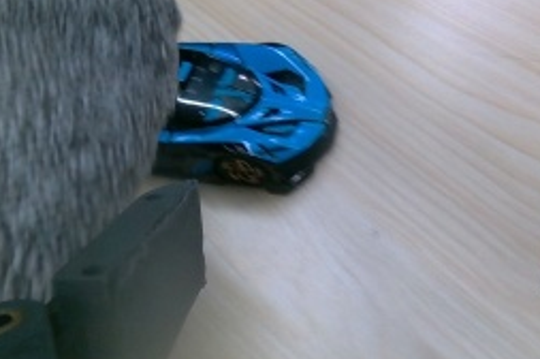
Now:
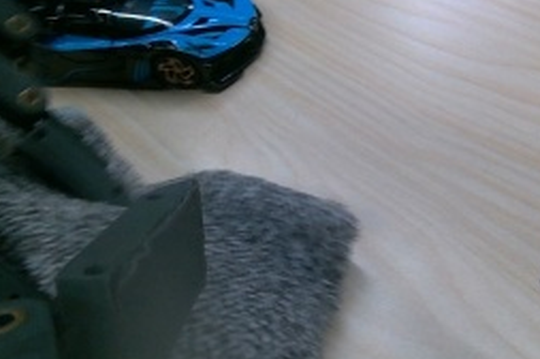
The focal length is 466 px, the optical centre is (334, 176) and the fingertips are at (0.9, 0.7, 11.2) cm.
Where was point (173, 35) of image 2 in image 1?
[241, 130]
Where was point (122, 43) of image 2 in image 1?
[183, 137]
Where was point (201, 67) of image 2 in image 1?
[272, 170]
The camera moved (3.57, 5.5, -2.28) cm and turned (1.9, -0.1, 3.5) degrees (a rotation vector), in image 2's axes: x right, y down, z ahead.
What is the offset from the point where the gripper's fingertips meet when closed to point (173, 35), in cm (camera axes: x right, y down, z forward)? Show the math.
Same point in image 1: (241, 130)
Lens distortion: small
Corrected for the turn = (241, 130) rotated by (-1.9, 0.1, -3.5) degrees = (240, 151)
Parallax in y = 151 − 35 = 116 px
Pixels from centre = 151 − 176 = -25 px
Depth = (focal length × move down − pixels from centre × move ahead) ÷ parallax = (466 × 5.5 − (-25) × (-2.28)) ÷ 116 = (2563 − 57) ÷ 116 = 2506 ÷ 116 = 21.6 cm
Right of the camera = (x − centre x) × depth ÷ focal length = (173 − 334) × 21.6 ÷ 466 = -7.5 cm
Down from the camera = (y − centre y) × depth ÷ focal length = (35 − 176) × 21.6 ÷ 466 = -6.5 cm
From the fingertips = (right, down, depth) − fingertips = (-7.5, -6.5, 21.6) − (0.9, 0.7, 11.2) = (-8.4, -7.2, 10.4) cm
Would closing now pinch that exact spot? no
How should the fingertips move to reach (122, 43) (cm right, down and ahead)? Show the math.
Same point in image 1: (183, 137)
Lens distortion: small
Corrected for the turn = (183, 137) rotated by (-1.9, 0.1, -3.5) degrees = (183, 162)
Parallax in y = 162 − 43 = 119 px
Pixels from centre = 162 − 176 = -14 px
Depth = (focal length × move down − pixels from centre × move ahead) ÷ parallax = (466 × 5.5 − (-14) × (-2.28)) ÷ 119 = (2563 − 31.92) ÷ 119 = 2531.08 ÷ 119 = 21.3 cm
Right of the camera = (x − centre x) × depth ÷ focal length = (122 − 334) × 21.3 ÷ 466 = -9.7 cm
Down from the camera = (y − centre y) × depth ÷ focal length = (43 − 176) × 21.3 ÷ 466 = -6.1 cm
From the fingertips = (right, down, depth) − fingertips = (-9.7, -6.1, 21.3) − (0.9, 0.7, 11.2) = (-10.6, -6.8, 10.1) cm
Would closing now pinch that exact spot? no
